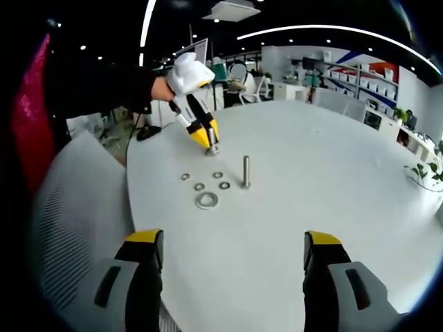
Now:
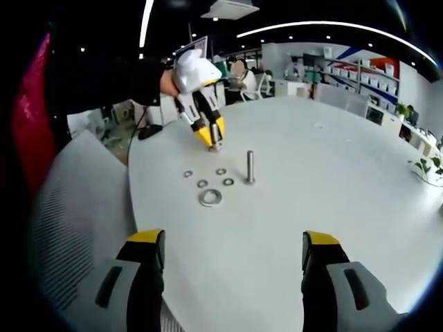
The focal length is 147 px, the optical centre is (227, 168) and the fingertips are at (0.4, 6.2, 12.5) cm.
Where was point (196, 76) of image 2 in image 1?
[192, 79]
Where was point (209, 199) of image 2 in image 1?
[206, 202]
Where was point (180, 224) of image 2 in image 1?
[177, 225]
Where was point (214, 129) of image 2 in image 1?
[210, 132]
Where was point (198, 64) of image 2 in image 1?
[193, 67]
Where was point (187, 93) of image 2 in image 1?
[183, 94]
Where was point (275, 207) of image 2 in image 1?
[269, 210]
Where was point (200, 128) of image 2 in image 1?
[196, 130]
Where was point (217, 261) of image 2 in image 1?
[213, 262]
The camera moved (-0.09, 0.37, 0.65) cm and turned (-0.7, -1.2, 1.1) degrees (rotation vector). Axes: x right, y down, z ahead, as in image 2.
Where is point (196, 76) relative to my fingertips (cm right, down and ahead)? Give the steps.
Match in image 1: (192, 79)
Lens distortion: too large to triangulate
Depth by eye: about 21.1 cm
Right of the camera: about -5.3 cm
Down from the camera: about -15.8 cm
From the fingertips = (right, down, depth) - fingertips = (-5.3, -15.8, 21.1) - (0.4, 6.2, 12.5) = (-5.7, -22.0, 8.6) cm
Between the fingers? no
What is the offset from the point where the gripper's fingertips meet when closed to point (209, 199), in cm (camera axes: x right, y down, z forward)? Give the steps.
Match in image 1: (206, 202)
Lens distortion: small
Without the rotation = (206, 202) rotated by (0.7, 1.2, -1.1) degrees = (210, 200)
Disparity in x = 210 - 209 = 1 px, too small to triangulate
Depth by eye: about 22.5 cm
Right of the camera = (x - centre x) * depth / focal length = (209 - 227) * 22.5 / 147 = -2.8 cm
Down from the camera = (y - centre y) * depth / focal length = (199 - 168) * 22.5 / 147 = 4.7 cm
From the fingertips = (right, down, depth) - fingertips = (-2.8, 4.7, 22.5) - (0.4, 6.2, 12.5) = (-3.2, -1.5, 10.0) cm
Between the fingers? no
